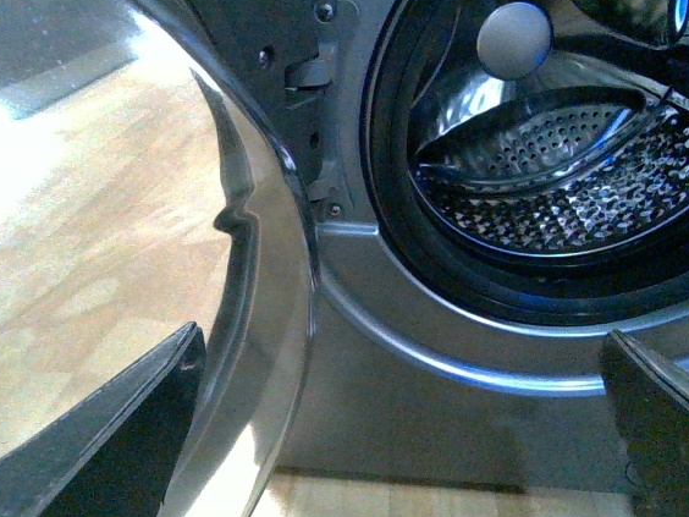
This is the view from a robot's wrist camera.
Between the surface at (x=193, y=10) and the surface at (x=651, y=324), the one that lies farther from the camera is the surface at (x=651, y=324).
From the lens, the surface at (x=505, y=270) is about fifty-one centimetres away.
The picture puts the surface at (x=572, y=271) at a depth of fifty-two centimetres.
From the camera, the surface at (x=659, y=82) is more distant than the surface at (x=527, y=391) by nineteen centimetres.
